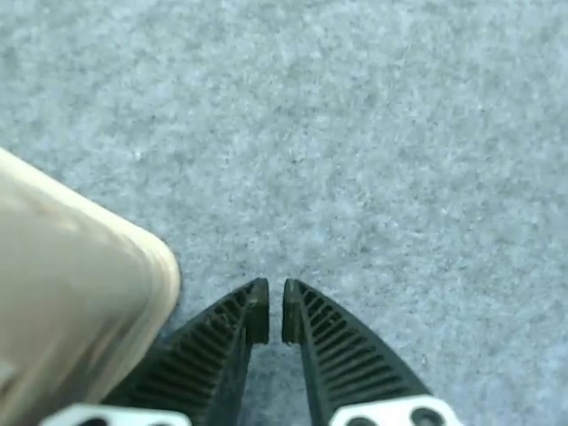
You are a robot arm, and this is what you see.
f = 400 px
Camera distance of the spot at (176, 68)? Roughly is fine. -> 14 centimeters
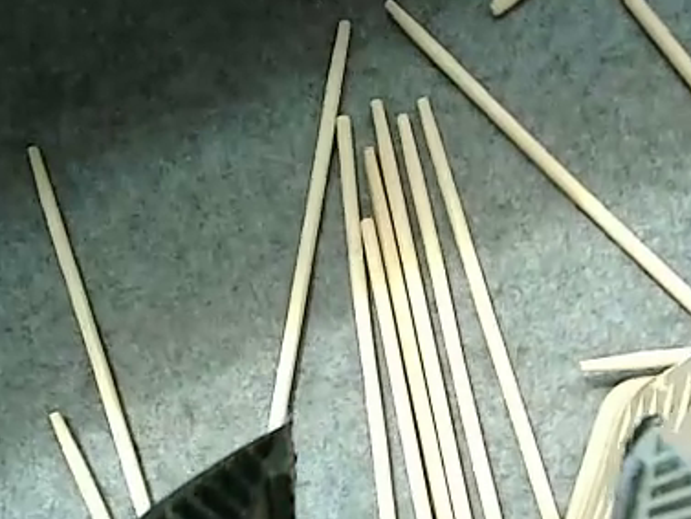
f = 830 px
Camera distance of the spot at (164, 274)? Roughly is fine. -> 31 centimeters
